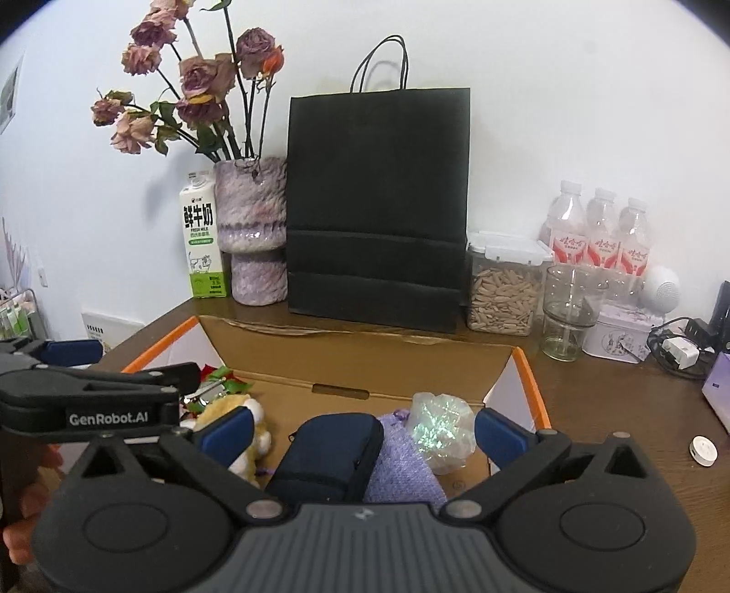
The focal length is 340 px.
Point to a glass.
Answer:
(568,314)

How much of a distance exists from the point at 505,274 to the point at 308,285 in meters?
0.282

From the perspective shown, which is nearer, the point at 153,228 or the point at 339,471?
the point at 339,471

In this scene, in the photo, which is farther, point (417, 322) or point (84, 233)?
point (84, 233)

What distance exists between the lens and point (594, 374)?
14.32 inches

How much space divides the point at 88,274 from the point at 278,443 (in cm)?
106.4

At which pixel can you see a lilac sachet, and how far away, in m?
(402, 465), 0.199 m

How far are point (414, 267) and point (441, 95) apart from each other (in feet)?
0.767

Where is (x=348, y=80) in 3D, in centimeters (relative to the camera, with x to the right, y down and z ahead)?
(-2.9, -40.6, 44.6)

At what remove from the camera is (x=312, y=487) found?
18.8cm

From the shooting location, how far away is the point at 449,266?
429 millimetres

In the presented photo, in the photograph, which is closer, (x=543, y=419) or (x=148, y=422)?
(x=148, y=422)

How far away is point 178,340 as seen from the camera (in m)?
0.309

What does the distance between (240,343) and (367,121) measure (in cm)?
32.0

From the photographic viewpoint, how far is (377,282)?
46.9 centimetres

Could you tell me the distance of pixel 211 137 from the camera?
43.0cm

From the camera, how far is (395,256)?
44.8 cm

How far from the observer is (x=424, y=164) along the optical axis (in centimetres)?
38.4

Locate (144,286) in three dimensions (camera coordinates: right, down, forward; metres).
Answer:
(-0.599, -0.115, 0.775)
